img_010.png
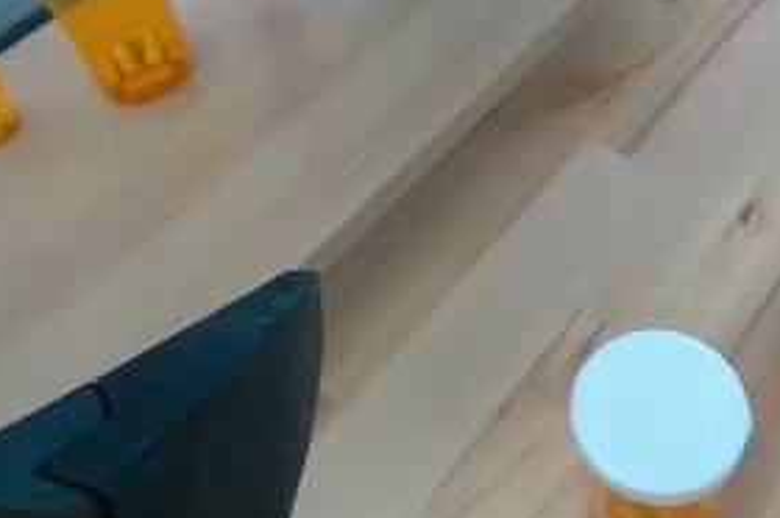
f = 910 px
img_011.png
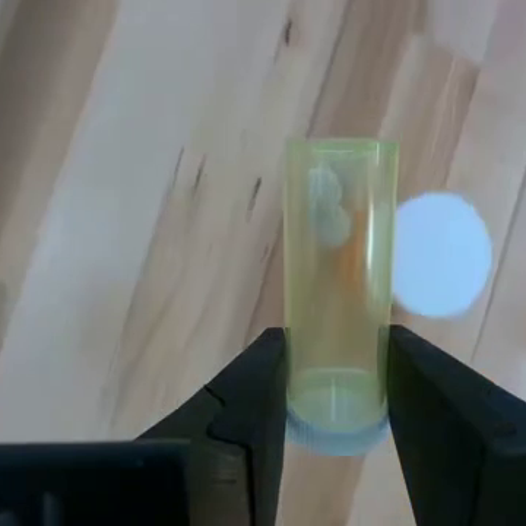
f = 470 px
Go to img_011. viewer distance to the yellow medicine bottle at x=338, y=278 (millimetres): 94
